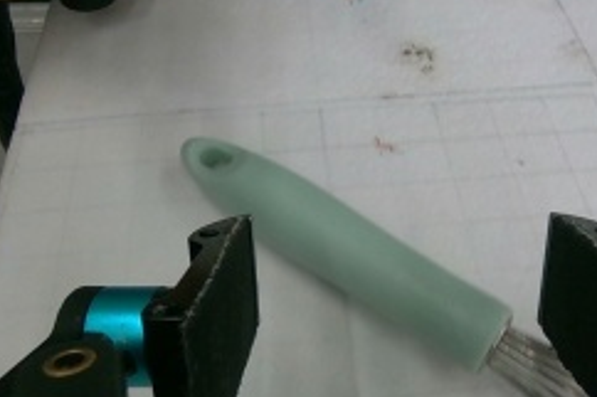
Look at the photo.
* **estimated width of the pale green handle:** 2.3 centimetres
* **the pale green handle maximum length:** 12.2 centimetres
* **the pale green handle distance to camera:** 17.2 centimetres
